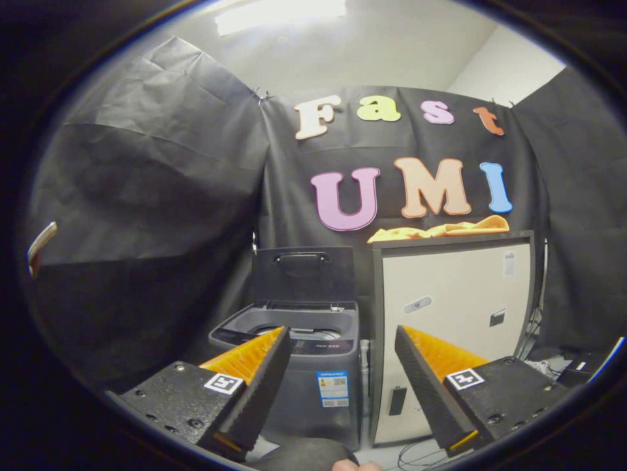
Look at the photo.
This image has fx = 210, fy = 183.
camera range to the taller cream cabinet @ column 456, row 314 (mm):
303
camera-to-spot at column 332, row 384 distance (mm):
350
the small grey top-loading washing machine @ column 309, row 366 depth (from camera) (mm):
356
